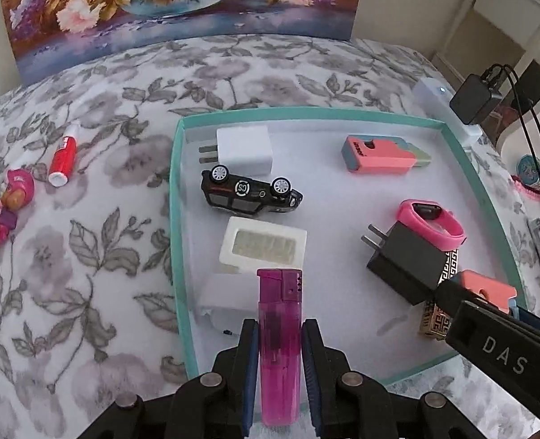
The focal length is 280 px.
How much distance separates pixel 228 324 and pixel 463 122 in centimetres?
36.3

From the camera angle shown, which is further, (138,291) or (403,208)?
(403,208)

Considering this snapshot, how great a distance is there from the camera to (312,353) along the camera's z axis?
0.09m

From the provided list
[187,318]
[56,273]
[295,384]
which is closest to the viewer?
[295,384]

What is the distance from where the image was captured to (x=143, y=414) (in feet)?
0.19

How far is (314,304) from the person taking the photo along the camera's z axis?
18.2 centimetres

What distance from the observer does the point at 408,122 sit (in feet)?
0.86

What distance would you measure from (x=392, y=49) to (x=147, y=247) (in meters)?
0.53

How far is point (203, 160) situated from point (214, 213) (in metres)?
0.05

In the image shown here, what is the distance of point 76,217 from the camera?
20.0 cm

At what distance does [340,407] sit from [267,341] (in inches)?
1.93

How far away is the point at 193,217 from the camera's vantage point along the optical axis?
205 millimetres

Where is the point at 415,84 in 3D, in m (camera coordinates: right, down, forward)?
(0.222, -0.220, 0.352)

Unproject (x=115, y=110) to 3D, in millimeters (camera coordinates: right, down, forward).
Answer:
(-175, -131, 264)

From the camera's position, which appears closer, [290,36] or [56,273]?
[56,273]

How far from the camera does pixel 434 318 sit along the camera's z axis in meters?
0.17

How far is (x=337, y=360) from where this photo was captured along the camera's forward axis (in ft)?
0.27

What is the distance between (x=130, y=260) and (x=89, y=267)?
3.8cm

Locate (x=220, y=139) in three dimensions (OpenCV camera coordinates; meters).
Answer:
(-0.039, -0.064, 0.210)

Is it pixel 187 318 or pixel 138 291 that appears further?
pixel 138 291

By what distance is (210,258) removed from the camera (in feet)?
0.63

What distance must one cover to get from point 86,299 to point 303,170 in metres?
0.21

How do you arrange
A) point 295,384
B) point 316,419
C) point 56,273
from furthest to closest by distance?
point 56,273, point 295,384, point 316,419
